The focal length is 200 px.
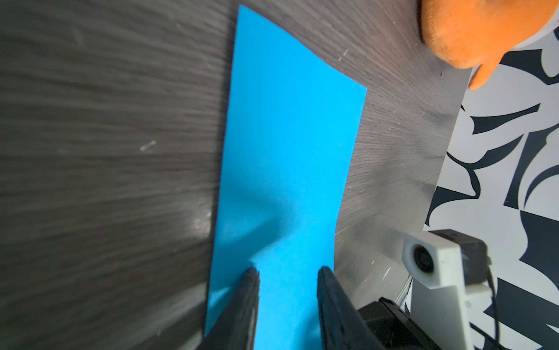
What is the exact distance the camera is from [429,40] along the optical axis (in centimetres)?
16.6

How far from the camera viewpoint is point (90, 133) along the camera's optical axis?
0.046 metres

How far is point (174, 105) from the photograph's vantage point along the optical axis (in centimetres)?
5.6

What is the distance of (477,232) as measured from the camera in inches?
19.91

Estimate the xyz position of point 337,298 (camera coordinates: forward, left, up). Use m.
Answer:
(0.072, -0.019, -0.045)

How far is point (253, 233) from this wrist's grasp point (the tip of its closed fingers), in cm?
2.7

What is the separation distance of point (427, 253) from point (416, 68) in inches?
6.22

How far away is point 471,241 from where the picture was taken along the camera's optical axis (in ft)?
0.433

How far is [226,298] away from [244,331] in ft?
0.074

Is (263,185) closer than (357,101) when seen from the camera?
Yes

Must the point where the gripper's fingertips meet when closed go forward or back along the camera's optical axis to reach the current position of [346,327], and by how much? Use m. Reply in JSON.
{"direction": "back", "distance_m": 0.034}

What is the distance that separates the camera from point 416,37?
171 mm

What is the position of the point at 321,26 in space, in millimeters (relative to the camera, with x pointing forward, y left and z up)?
(89, -16, 60)

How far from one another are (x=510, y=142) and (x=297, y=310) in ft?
2.079

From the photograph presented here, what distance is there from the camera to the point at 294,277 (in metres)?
0.120

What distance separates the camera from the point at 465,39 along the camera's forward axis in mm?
153

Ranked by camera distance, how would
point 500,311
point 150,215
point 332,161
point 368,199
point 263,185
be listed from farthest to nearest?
1. point 500,311
2. point 368,199
3. point 332,161
4. point 263,185
5. point 150,215

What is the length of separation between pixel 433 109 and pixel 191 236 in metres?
0.345

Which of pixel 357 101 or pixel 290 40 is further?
pixel 357 101

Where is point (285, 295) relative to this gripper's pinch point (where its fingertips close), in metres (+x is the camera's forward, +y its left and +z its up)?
(0.023, -0.001, -0.020)

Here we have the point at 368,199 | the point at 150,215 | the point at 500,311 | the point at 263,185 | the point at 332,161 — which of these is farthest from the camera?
the point at 500,311

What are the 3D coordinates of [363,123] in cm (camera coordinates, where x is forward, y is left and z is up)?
(14.0, -5.6, 2.9)

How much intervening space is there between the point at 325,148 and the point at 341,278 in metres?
0.135

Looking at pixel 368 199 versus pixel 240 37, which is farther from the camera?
pixel 368 199

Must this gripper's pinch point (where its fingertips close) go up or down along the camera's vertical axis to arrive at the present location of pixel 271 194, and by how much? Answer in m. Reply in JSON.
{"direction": "up", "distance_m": 0.039}

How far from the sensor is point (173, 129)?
0.058 metres

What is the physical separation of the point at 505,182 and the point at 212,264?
0.682 metres
